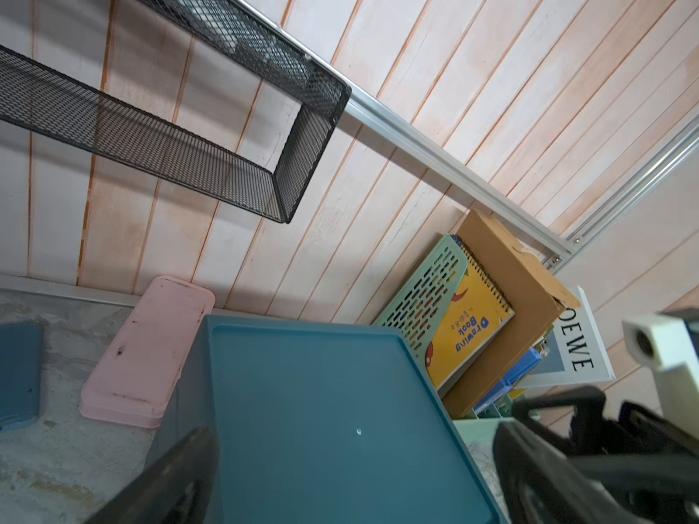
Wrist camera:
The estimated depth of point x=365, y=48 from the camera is 37.0 cm.
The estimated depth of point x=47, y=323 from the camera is 35.6 cm.
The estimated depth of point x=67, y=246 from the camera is 39.4 cm.
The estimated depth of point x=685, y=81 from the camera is 53.7 cm.
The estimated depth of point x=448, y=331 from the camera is 50.9 cm.
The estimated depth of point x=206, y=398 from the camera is 17.6 cm.
